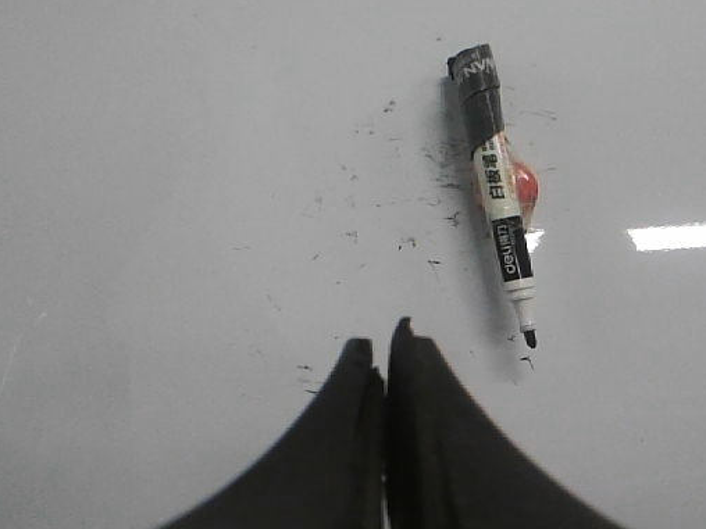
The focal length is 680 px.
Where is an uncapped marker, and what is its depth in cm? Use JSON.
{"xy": [502, 213], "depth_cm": 30.1}
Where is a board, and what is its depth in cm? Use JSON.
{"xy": [156, 139], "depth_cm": 35.1}
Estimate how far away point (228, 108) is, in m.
0.35
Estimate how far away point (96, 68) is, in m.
0.36
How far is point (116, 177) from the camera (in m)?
0.35
